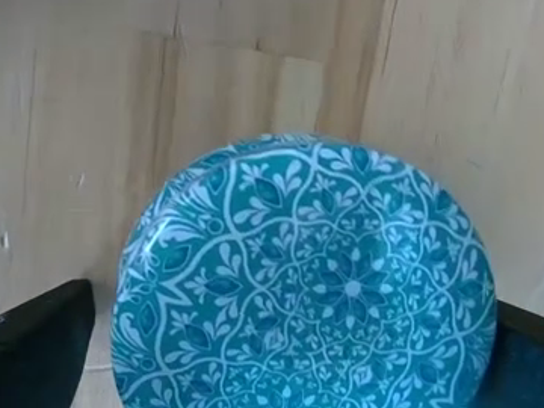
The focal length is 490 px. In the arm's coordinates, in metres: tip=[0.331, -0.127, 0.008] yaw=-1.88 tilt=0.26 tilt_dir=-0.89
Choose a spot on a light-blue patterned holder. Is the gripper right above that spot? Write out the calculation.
Light-blue patterned holder: at (306, 315)
Where the gripper would land: (262, 313)
Offset right in the picture ≈ 0.000 m
Offset up in the picture ≈ 0.009 m
Picture right, in the arm's axes = (cos(yaw), sin(yaw)) = (cos(-1.88), sin(-1.88)) = (-0.304, -0.953)
Picture up, in the arm's axes = (-sin(yaw), cos(yaw)) = (0.953, -0.304)
Move = offset right · picture right + offset up · picture up = 0.000 · (-0.304, -0.953) + 0.009 · (0.953, -0.304) = (0.009, -0.003) m
New position = tip + move = (0.331, -0.127) + (0.009, -0.003) = (0.340, -0.130) m
Length of the move = √(0.009² + (-0.003)²) = 0.009 m
Lined up (within 0.02 m)? 0.009 < 0.02, so yes
